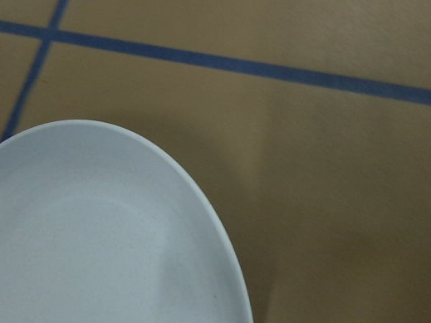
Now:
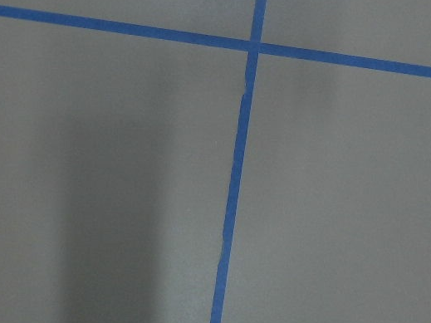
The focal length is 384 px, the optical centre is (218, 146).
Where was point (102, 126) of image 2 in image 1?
[407, 252]
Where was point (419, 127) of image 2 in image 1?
out of view
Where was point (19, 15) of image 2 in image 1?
[283, 76]
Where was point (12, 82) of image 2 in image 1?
[264, 167]
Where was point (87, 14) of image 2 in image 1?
[384, 79]
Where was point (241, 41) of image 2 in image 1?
out of view
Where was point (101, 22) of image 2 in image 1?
[406, 91]
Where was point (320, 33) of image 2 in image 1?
out of view
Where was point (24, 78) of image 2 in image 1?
[283, 162]
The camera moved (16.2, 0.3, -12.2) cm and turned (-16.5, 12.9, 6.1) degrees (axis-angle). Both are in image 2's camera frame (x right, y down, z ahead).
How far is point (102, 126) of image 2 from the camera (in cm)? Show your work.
Same point in image 1: (407, 252)
Lens distortion: small
Corrected for the turn = (407, 252) rotated by (16.5, -12.9, -6.1) degrees = (308, 121)
Parallax in x = 308 - 102 = 206 px
Pixels from centre = 308 - 218 = 90 px
Depth = (focal length * move right - pixels from centre * move ahead) / parallax = (384 * 16.2 - 90 * (-12.2)) / 206 = (6220.8 - (-1098)) / 206 = 7318.8 / 206 = 35.5 cm
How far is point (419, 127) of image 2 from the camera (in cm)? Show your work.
Same point in image 1: out of view, so can't triangulate
Estimated depth ≈ 36.6 cm
